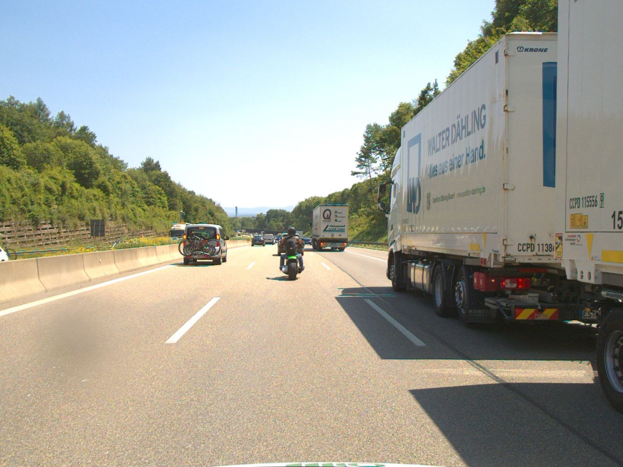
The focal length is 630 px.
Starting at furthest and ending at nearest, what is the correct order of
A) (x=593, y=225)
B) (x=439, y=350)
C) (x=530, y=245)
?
(x=439, y=350) → (x=530, y=245) → (x=593, y=225)

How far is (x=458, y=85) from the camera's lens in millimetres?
10554

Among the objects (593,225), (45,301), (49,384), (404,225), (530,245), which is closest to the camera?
(593,225)

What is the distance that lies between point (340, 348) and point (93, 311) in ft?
18.9

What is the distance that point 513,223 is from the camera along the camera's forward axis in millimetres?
8074

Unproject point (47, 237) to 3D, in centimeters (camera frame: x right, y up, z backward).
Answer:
(-3209, -43, -7593)

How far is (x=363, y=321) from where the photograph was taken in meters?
10.9

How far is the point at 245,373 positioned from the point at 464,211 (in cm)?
492

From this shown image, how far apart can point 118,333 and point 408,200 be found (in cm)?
772

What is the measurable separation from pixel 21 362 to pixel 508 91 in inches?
268

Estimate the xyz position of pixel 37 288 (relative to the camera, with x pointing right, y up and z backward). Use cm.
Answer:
(-646, -124, -1477)

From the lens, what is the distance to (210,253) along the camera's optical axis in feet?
91.9

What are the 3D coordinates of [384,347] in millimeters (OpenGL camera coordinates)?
(983, -1466, -8516)

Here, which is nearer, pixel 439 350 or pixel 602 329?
pixel 602 329

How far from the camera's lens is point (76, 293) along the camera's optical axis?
50.5 feet

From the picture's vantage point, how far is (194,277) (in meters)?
21.2

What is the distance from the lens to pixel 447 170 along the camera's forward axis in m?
11.2

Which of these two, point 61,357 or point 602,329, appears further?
point 61,357

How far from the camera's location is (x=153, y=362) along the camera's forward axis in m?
7.47

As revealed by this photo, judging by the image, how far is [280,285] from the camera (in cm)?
1820

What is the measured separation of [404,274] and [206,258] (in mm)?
13400

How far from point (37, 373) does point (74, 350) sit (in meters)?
1.31

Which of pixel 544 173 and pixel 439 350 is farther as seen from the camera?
pixel 439 350
